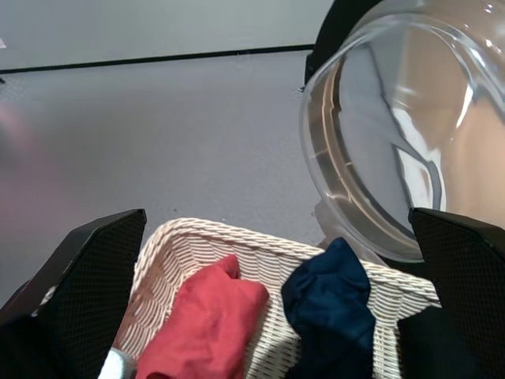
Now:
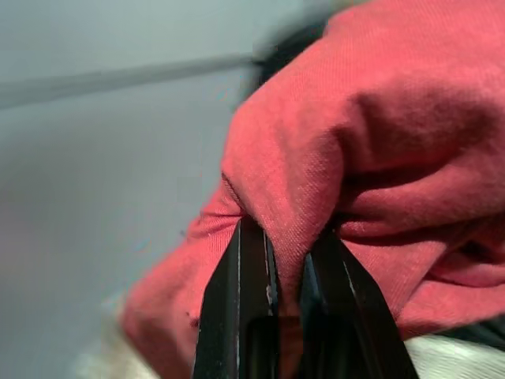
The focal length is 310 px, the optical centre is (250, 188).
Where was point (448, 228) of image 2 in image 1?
on the gripper
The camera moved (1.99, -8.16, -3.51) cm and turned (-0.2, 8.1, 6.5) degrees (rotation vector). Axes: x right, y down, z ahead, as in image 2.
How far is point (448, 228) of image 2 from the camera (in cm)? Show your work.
Same point in image 1: it moves with the camera, so can't triangulate
Depth: about 9.1 cm
